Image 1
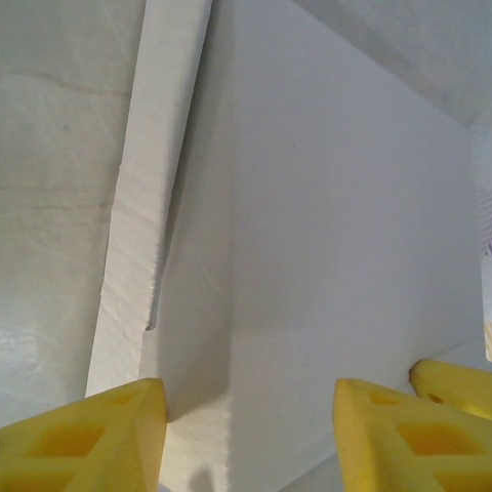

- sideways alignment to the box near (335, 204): right 28 millimeters
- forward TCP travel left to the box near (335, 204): 55 millimeters
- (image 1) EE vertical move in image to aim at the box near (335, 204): up
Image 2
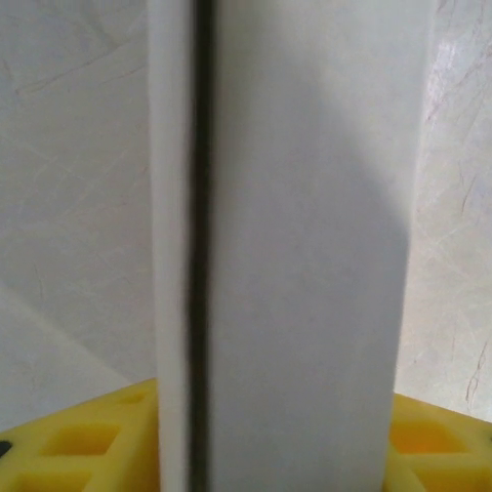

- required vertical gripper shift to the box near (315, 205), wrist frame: up 55 millimeters
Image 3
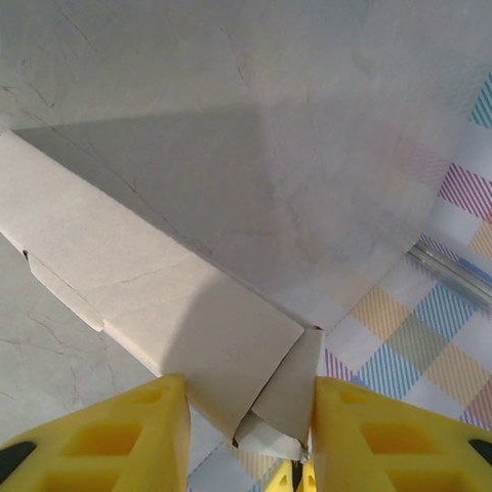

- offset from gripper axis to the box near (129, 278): left 32 millimeters, then up 18 millimeters
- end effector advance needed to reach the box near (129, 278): 25 millimeters
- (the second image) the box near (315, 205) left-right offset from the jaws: right 7 millimeters
